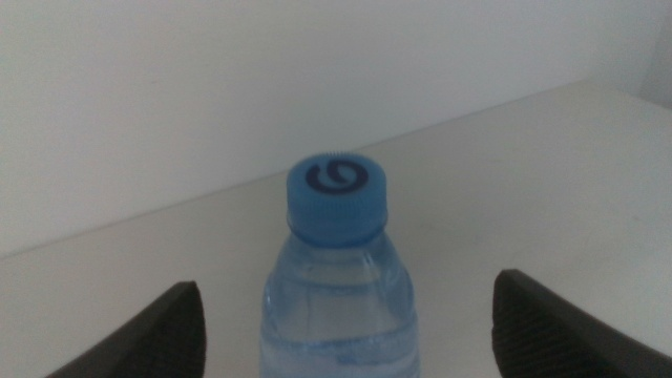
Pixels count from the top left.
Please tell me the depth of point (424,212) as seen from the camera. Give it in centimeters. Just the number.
41.6
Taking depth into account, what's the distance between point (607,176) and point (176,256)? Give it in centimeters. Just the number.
40.7
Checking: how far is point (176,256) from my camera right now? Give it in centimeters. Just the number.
36.4
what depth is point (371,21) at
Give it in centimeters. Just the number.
41.9
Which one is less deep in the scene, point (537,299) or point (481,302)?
point (537,299)
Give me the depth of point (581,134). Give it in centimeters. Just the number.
53.9
